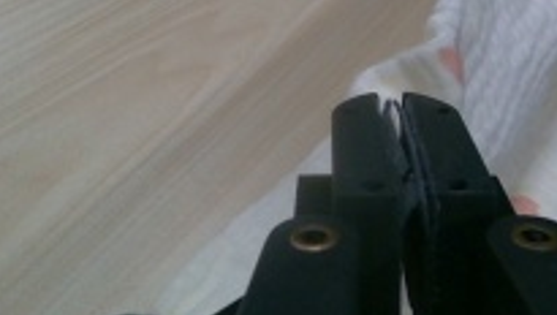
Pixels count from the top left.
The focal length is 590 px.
**Depth comparison between pixel (226, 275) and pixel (199, 85): which is farther?
1. pixel (226, 275)
2. pixel (199, 85)**
2

**Which sits in front relative to the camera, pixel (63, 28) or pixel (237, 221)?
1. pixel (237, 221)
2. pixel (63, 28)**
1

**Please report the distance between the lens and pixel (292, 12).
1. 25in
2. 12in
3. 5in**
2

**distance pixel (292, 12) and pixel (63, 28)
1. 4in
2. 15in
3. 10in
4. 6in**
1

**camera to pixel (6, 278) distance pls
1. 4in
2. 8in**
2

**Compute the depth of pixel (17, 213) in camera coordinates.
1. 6in
2. 8in**
2

**how far apart pixel (226, 275) and pixel (199, 85)
1. 8in
2. 3in
3. 16in**
2

